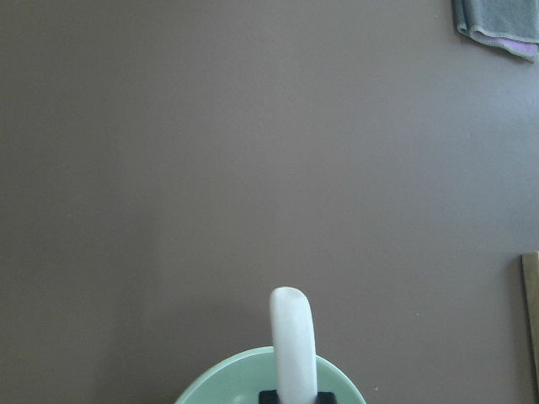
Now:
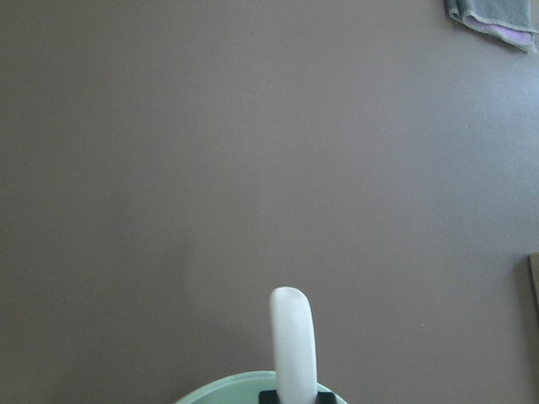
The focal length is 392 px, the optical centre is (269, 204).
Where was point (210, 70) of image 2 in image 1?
[237, 90]
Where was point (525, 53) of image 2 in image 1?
[532, 63]
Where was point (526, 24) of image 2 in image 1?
[534, 36]
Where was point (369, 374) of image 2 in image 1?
[368, 354]
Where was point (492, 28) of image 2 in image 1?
[498, 41]
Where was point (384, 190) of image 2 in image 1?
[388, 195]
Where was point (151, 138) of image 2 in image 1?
[187, 151]
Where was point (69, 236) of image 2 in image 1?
[123, 234]
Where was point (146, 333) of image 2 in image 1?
[184, 313]
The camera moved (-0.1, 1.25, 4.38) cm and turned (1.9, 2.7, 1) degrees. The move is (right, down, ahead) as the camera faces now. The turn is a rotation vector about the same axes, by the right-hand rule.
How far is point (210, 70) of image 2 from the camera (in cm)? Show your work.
In image 1: (237, 90)
Lens distortion: small
Without the rotation = (237, 90) rotated by (-1.9, -2.7, -1) degrees = (217, 104)
Shift in y = 104 - 70 = 34 px
Pixels from centre = 104 - 204 = -100 px
Depth = (focal length × move down - pixels from centre × move ahead) / shift = (392 × 1.25 - (-100) × 4.38) / 34 = (490 - (-438)) / 34 = 928 / 34 = 27.3 cm
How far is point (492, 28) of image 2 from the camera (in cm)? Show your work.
In image 1: (498, 41)
Lens distortion: small
Without the rotation = (498, 41) rotated by (-1.9, -2.7, -1) degrees = (468, 56)
Shift in y = 56 - 28 = 28 px
Pixels from centre = 56 - 204 = -148 px
Depth = (focal length × move down - pixels from centre × move ahead) / shift = (392 × 1.25 - (-148) × 4.38) / 28 = (490 - (-648.24)) / 28 = 1138.24 / 28 = 40.7 cm
